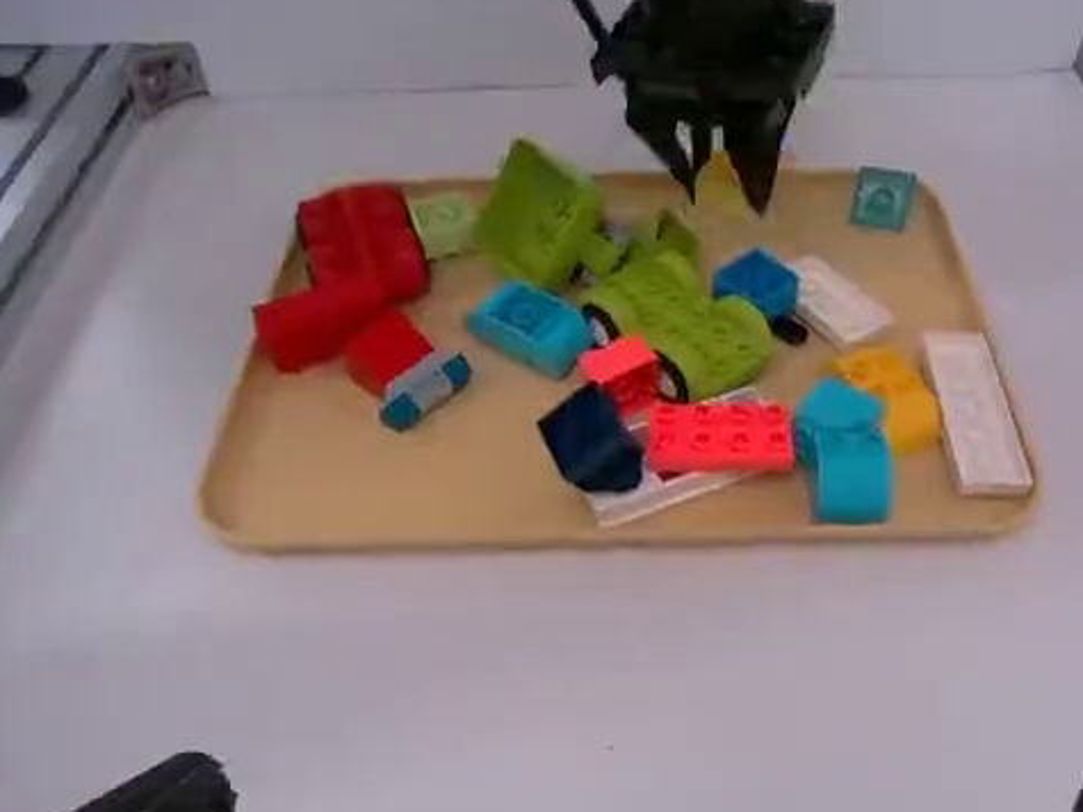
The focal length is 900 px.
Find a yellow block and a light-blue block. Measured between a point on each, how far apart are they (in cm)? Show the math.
Yellow block: at (881, 370), depth ≈ 43.0 cm
Light-blue block: at (520, 322), depth ≈ 44.9 cm
Offset across the image ≈ 17.8 cm
Depth offset = 44.9 - 43.0 = 1.9 cm
Straight-line distance = √(offset across the image² + depth offset²) = √(17.8² + 1.9²) = 17.9 cm
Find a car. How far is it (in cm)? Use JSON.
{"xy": [712, 345], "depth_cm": 43.7}
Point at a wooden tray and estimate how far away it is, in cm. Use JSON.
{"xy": [308, 473], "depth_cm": 41.6}
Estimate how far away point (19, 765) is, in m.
0.33
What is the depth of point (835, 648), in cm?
36.2
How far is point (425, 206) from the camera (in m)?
0.51
